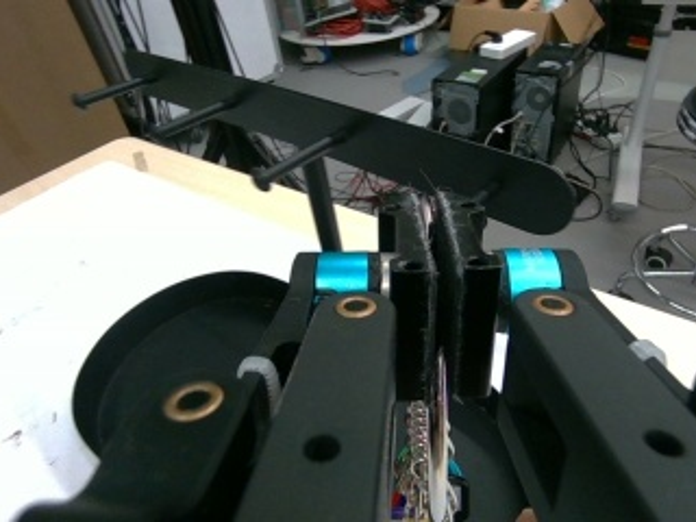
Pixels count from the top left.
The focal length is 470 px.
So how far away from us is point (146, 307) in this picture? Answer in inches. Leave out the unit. 14.1
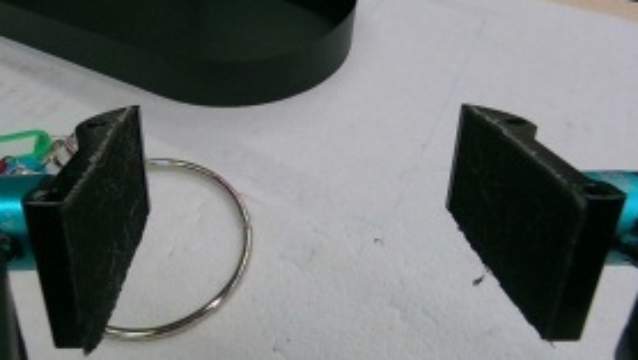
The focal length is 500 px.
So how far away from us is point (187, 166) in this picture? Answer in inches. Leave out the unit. 9.2
